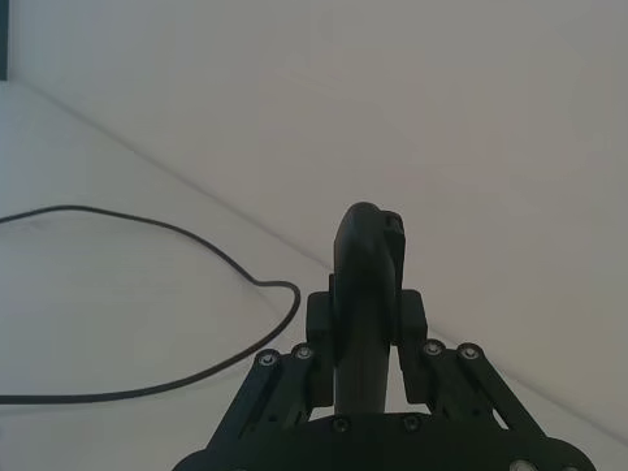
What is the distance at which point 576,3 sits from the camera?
0.38 meters

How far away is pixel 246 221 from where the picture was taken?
61.8cm

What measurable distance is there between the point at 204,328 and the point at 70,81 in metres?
0.60

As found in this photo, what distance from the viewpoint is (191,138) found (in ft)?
2.23

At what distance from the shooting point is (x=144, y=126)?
2.410 ft

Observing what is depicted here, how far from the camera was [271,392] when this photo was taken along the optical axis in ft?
0.47

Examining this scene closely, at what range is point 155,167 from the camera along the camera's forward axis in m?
0.69

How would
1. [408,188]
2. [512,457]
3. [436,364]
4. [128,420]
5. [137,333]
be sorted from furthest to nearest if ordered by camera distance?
[408,188] → [137,333] → [128,420] → [436,364] → [512,457]

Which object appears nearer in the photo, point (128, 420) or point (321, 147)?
point (128, 420)

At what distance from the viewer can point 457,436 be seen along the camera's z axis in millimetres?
111

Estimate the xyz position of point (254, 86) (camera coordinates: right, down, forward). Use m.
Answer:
(-0.069, -0.173, 0.592)

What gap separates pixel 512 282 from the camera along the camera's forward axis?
47.0cm

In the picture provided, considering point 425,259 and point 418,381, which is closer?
point 418,381

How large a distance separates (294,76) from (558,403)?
42.4cm

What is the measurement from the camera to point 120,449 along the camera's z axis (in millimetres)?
326

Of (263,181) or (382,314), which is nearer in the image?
(382,314)

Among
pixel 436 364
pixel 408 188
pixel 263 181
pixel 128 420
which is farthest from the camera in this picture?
pixel 263 181

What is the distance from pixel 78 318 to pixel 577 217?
1.361ft

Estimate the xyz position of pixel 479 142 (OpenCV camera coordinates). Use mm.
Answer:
(150, -85, 453)

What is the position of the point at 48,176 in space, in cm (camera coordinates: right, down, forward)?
(-30.7, -6.9, 60.6)

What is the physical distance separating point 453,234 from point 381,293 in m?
0.36

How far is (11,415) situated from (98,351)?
0.225ft

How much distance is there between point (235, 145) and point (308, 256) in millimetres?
169
